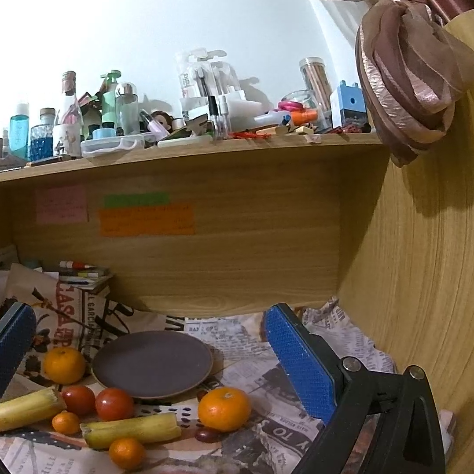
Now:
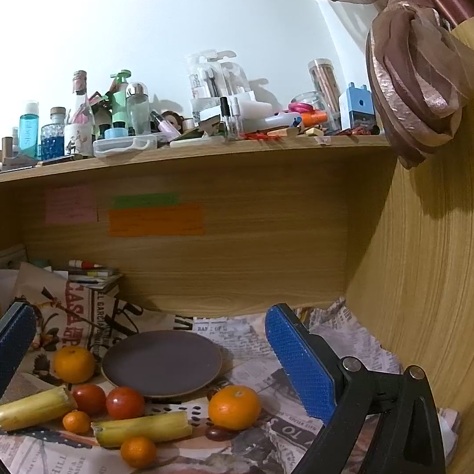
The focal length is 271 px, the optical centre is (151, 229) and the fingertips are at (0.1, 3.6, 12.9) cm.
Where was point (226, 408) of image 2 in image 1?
[216, 410]
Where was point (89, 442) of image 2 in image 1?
[78, 443]
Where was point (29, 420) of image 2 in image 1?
[19, 421]
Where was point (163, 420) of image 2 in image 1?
[152, 422]
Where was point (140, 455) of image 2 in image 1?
[128, 457]
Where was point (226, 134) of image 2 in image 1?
[214, 133]
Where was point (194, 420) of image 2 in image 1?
[184, 422]
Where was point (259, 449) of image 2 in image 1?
[250, 450]
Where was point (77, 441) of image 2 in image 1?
[66, 442]
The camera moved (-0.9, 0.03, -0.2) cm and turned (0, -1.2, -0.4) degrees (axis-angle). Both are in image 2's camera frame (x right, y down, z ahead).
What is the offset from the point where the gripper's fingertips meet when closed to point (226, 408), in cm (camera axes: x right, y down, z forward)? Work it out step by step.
In image 1: (216, 410)
Lens distortion: too large to triangulate
Estimated depth ≈ 25.1 cm
Right of the camera ≈ 8.6 cm
Down from the camera ≈ 20.4 cm
From the fingertips = (right, down, depth) − fingertips = (8.6, 20.4, 25.1) − (0.1, 3.6, 12.9) = (8.5, 16.8, 12.2) cm
Would closing now pinch that exact spot? no
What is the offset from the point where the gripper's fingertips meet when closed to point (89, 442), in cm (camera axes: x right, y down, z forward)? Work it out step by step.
In image 1: (78, 443)
Lens distortion: too large to triangulate
Estimated depth ≈ 24.0 cm
Right of the camera ≈ -7.3 cm
Down from the camera ≈ 24.9 cm
From the fingertips = (right, down, depth) − fingertips = (-7.3, 24.9, 24.0) − (0.1, 3.6, 12.9) = (-7.4, 21.3, 11.1) cm
Would closing now pinch that exact spot? no
